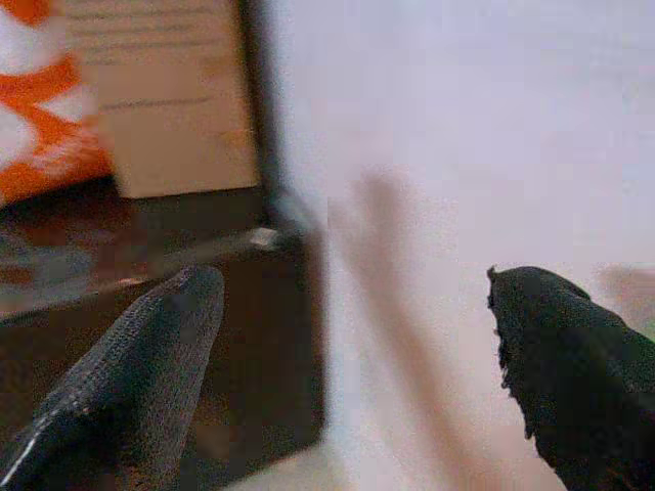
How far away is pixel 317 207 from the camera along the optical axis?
1.609ft

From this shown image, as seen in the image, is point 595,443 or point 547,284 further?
point 547,284

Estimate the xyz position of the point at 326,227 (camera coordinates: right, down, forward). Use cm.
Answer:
(-0.1, -1.5, 48.4)

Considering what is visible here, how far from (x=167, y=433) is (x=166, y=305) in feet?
0.069

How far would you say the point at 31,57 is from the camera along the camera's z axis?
47.4 cm

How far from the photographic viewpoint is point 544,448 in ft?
0.260

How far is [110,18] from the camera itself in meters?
0.464

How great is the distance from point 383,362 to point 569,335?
40.3 cm

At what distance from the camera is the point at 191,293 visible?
0.081 metres

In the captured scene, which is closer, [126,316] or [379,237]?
[126,316]

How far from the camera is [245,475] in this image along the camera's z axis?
2.660 ft

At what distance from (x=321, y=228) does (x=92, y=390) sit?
0.445 meters

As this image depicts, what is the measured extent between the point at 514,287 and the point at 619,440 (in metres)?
0.035

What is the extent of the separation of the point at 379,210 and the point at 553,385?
0.970 feet

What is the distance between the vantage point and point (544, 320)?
0.078 m

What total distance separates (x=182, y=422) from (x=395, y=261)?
1.007ft

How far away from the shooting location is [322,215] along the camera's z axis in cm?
48.6

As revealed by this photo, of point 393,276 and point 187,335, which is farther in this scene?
point 393,276

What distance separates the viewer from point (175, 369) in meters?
0.070

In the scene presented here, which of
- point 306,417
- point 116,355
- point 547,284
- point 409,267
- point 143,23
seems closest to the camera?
point 116,355

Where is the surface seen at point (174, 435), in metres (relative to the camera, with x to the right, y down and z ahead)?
(-0.026, 0.033, 0.070)

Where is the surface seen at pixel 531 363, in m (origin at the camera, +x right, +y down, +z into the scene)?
(0.041, 0.025, 0.083)

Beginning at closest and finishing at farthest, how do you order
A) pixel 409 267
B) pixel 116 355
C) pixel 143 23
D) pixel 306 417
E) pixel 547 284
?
pixel 116 355 < pixel 547 284 < pixel 409 267 < pixel 143 23 < pixel 306 417
